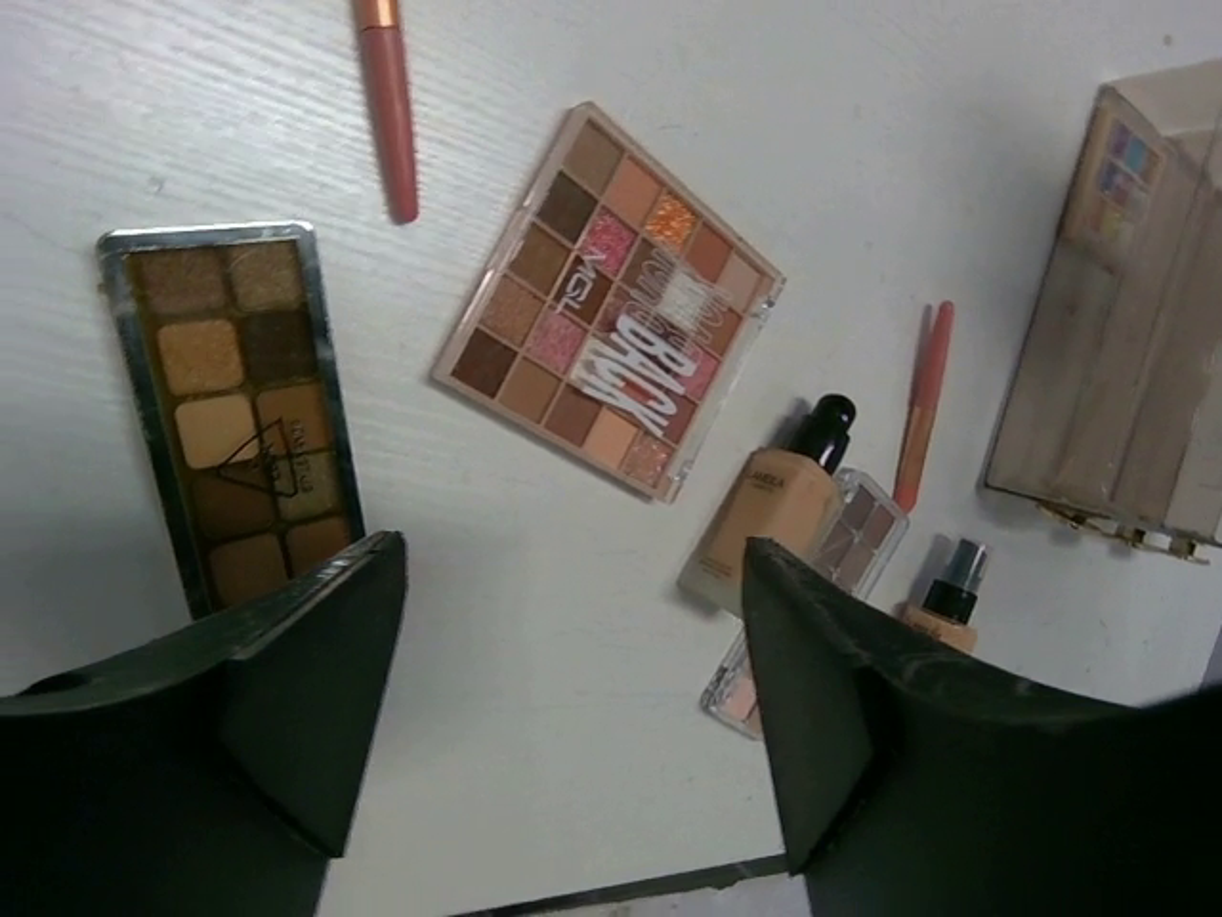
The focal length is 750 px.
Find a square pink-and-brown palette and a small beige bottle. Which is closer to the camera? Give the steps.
Square pink-and-brown palette: pixel (611, 300), depth ~ 26.0 cm
Small beige bottle: pixel (942, 597), depth ~ 38.2 cm
Compare the depths: 26.0 < 38.2
Closer to the camera: square pink-and-brown palette
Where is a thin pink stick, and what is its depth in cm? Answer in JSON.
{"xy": [925, 402], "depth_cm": 36.1}
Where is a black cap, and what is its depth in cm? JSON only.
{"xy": [827, 430], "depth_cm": 30.8}
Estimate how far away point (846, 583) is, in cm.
36.3
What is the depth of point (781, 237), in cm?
30.1
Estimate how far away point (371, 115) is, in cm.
21.2
